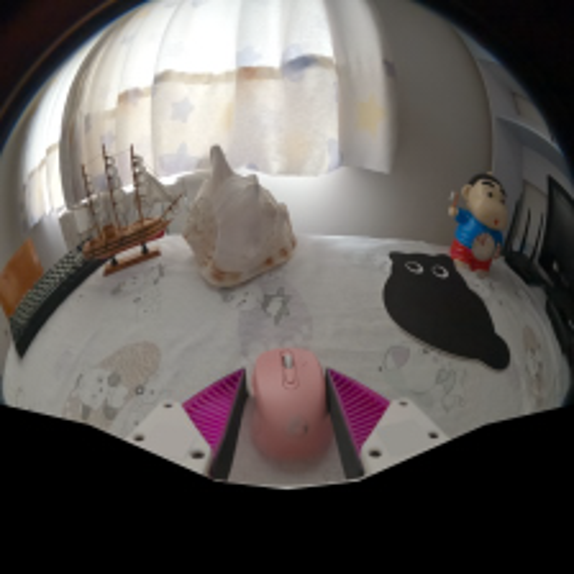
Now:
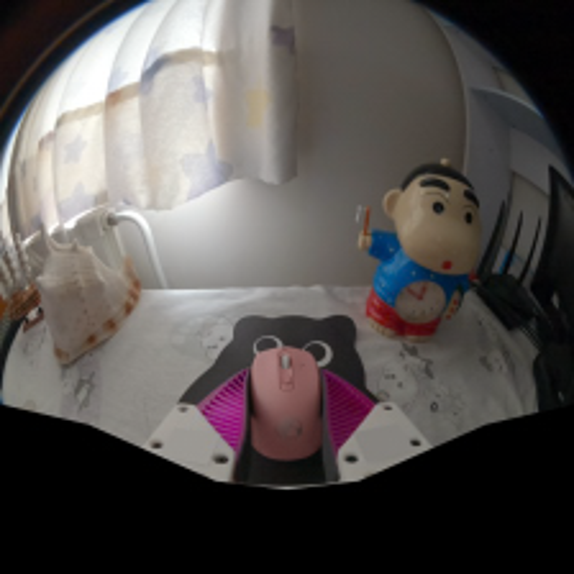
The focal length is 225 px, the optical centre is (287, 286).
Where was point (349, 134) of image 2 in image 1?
[423, 145]
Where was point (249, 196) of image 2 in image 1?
[354, 179]
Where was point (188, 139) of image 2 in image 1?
[330, 128]
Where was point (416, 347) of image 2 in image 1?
[482, 275]
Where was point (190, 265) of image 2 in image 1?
hidden
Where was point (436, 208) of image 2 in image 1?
[489, 195]
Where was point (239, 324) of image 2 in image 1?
[390, 255]
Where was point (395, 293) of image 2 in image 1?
[471, 241]
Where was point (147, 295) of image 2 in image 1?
[302, 237]
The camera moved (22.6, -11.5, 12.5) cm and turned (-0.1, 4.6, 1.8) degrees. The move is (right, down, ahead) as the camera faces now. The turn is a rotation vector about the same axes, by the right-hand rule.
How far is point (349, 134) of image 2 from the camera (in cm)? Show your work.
Same point in image 1: (423, 145)
Lens distortion: too large to triangulate
Depth by eye ≈ 38.2 cm
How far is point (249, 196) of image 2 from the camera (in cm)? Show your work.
Same point in image 1: (354, 179)
Lens distortion: too large to triangulate
Depth by eye ≈ 47.6 cm
